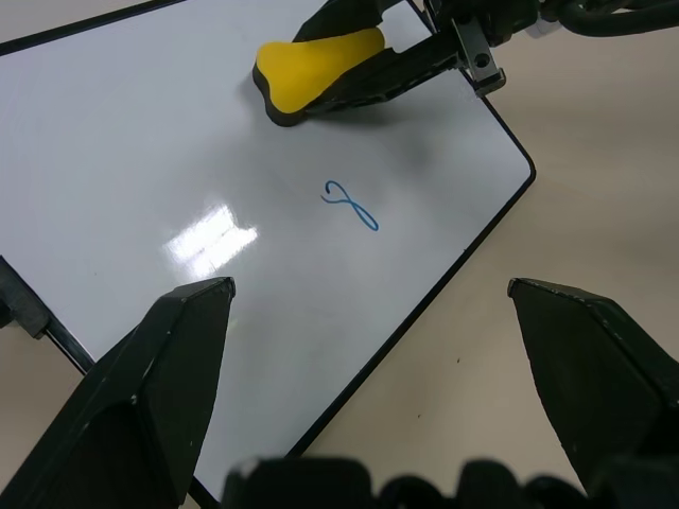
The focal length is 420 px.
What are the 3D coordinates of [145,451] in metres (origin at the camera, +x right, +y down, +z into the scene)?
(-0.029, 0.030, 0.062)

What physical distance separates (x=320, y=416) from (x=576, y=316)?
126 mm

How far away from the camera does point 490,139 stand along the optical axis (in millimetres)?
276

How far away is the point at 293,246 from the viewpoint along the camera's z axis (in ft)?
0.63

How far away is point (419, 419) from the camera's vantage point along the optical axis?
0.19 metres

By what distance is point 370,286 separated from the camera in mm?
206

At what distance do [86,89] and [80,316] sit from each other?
0.10 m

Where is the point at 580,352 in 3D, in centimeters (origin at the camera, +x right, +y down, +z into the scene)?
(4.4, 1.8, 7.5)

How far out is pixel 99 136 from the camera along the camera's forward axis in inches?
6.64

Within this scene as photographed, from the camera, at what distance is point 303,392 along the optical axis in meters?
0.18

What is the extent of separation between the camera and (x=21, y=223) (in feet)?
0.49

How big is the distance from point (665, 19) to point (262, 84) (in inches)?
6.27

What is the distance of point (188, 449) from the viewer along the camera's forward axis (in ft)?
0.24

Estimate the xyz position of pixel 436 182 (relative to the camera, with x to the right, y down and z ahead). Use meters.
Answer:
(0.057, -0.043, 0.244)

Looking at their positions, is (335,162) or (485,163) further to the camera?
(485,163)

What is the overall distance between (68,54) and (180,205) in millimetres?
79

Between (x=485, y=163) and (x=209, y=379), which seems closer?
(x=209, y=379)

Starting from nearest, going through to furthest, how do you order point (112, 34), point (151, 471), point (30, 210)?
1. point (151, 471)
2. point (30, 210)
3. point (112, 34)

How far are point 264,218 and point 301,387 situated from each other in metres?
0.08

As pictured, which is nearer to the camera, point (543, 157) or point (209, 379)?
point (209, 379)

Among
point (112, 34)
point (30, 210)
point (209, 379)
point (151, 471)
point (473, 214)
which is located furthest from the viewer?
point (473, 214)

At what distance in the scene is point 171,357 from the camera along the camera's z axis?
6.7 centimetres

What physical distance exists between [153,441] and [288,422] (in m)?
0.12
